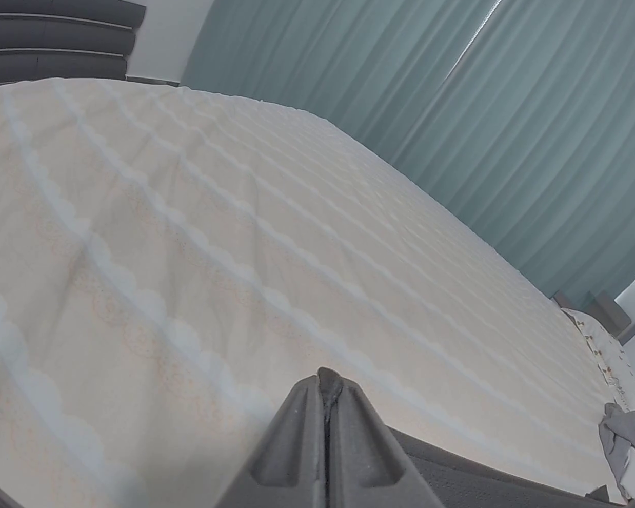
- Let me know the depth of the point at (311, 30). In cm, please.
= 129.3
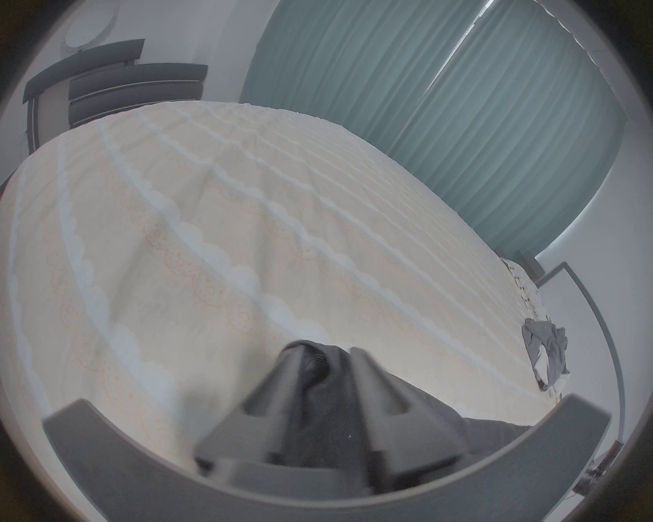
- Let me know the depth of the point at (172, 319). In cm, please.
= 7.5
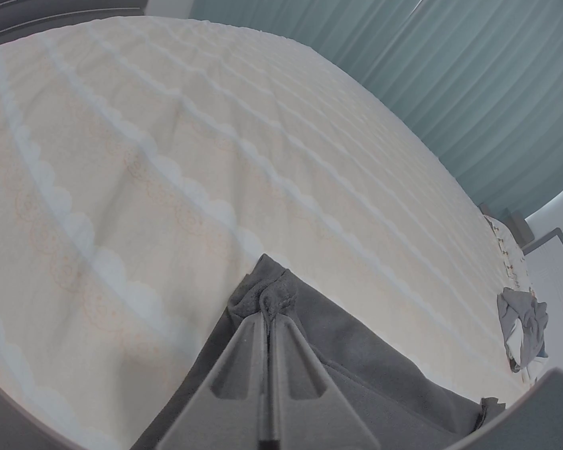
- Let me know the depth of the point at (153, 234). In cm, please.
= 11.4
